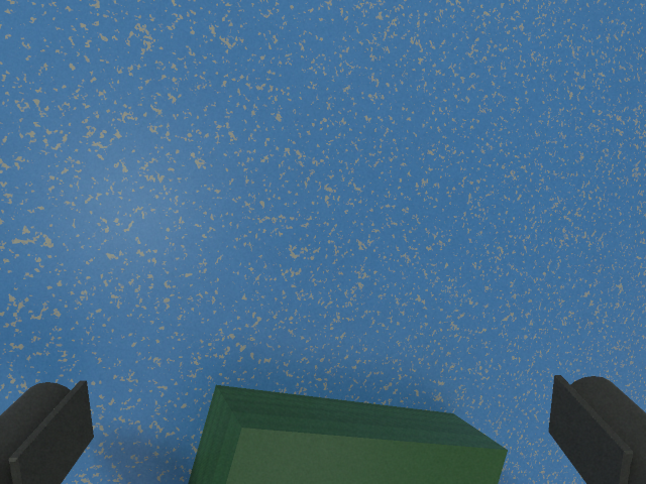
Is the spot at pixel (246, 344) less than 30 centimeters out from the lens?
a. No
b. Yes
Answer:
b. Yes
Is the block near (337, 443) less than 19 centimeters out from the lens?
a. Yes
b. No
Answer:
a. Yes
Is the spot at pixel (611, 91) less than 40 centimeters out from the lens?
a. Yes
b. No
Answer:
a. Yes
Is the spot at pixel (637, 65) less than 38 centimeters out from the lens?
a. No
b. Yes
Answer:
b. Yes
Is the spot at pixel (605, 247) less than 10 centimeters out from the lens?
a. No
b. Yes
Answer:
a. No
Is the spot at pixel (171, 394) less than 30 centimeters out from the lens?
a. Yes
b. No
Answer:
a. Yes
